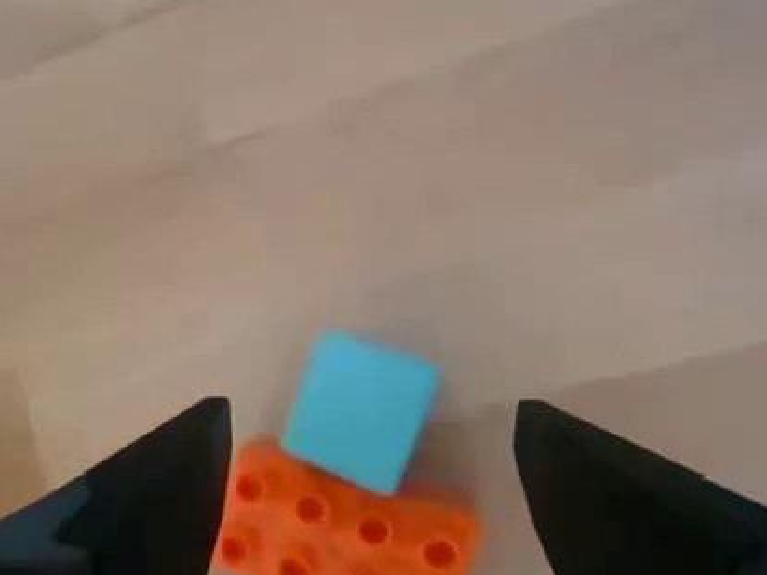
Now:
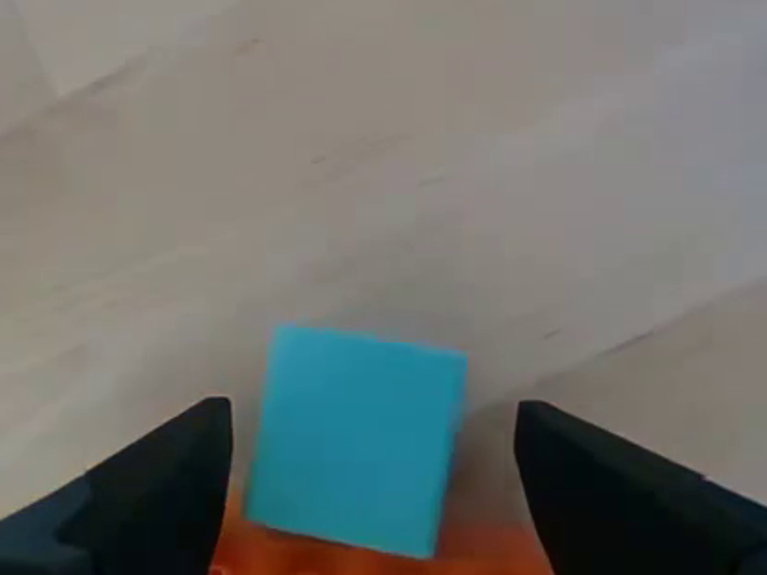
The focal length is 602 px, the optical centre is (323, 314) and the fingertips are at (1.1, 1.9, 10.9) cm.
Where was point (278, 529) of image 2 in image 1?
[300, 458]
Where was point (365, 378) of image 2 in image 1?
[373, 374]
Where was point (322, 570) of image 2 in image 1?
[322, 491]
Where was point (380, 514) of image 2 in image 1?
[365, 459]
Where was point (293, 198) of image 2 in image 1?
[363, 241]
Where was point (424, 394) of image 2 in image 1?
[408, 390]
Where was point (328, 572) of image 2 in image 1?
[326, 493]
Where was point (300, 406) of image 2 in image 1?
[329, 384]
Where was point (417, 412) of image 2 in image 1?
[401, 401]
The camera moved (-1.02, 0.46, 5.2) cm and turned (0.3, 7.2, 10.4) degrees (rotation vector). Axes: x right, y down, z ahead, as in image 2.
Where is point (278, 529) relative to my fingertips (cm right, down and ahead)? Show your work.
Match in image 1: (300, 458)
Lens distortion: small
Corrected for the turn = (300, 458) rotated by (-0.3, -7.2, -10.4) degrees = (251, 471)
Shift in y = 471 - 529 = -58 px
Pixels from centre = 471 - 314 = 157 px
Depth = (focal length * move down - pixels from centre * move ahead) / shift = (602 * 0.46 - 157 * 5.2) / (-58) = (276.92 - 816.4) / (-58) = -539.48 / (-58) = 9.3 cm
Right of the camera = (x - centre x) * depth / focal length = (278 - 323) * 9.3 / 602 = -0.7 cm
Down from the camera = (y - centre y) * depth / focal length = (529 - 314) * 9.3 / 602 = 3.3 cm
Offset = (right, down, depth) - fingertips = (-0.7, 3.3, 9.3) - (1.1, 1.9, 10.9) = (-1.8, 1.4, -1.6) cm
Between the fingers? yes
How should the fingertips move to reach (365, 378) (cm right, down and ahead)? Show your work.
Match in image 1: (373, 374)
Lens distortion: small
Corrected for the turn = (373, 374) rotated by (-0.3, -7.2, -10.4) degrees = (308, 374)
Shift in x = 308 - 365 = -57 px
Pixels from centre = 308 - 323 = -15 px
Depth = (focal length * move right - pixels from centre * move ahead) / shift = (602 * (-1.02) - (-15) * 5.2) / (-57) = (-614.04 - (-78)) / (-57) = -536.04 / (-57) = 9.4 cm
Right of the camera = (x - centre x) * depth / focal length = (365 - 323) * 9.4 / 602 = 0.7 cm
Down from the camera = (y - centre y) * depth / focal length = (378 - 314) * 9.4 / 602 = 1.0 cm
Offset = (right, down, depth) - fingertips = (0.7, 1.0, 9.4) - (1.1, 1.9, 10.9) = (-0.4, -0.9, -1.5) cm
Between the fingers? maybe
